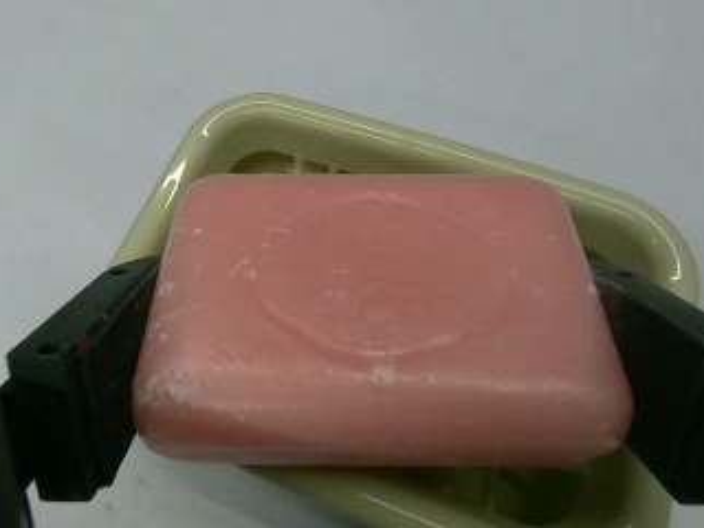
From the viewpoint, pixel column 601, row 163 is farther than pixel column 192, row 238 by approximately 72 millimeters.
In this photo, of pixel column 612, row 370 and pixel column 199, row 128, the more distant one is pixel column 199, row 128.
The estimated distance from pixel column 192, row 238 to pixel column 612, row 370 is 69 millimeters.
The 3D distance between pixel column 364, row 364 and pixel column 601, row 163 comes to 122 millimeters.
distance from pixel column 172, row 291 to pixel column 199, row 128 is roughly 60 millimeters
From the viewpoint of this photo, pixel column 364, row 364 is 69 millimeters away.
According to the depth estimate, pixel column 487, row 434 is 67 millimeters from the camera.
